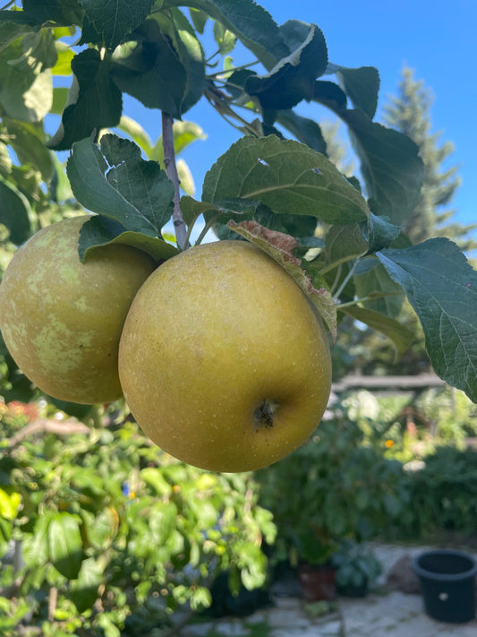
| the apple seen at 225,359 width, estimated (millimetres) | 83 |
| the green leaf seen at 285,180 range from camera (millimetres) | 331 |
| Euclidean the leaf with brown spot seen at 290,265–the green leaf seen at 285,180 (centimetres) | 4 |
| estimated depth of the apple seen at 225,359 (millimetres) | 299 |
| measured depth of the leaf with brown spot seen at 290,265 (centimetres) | 31 |
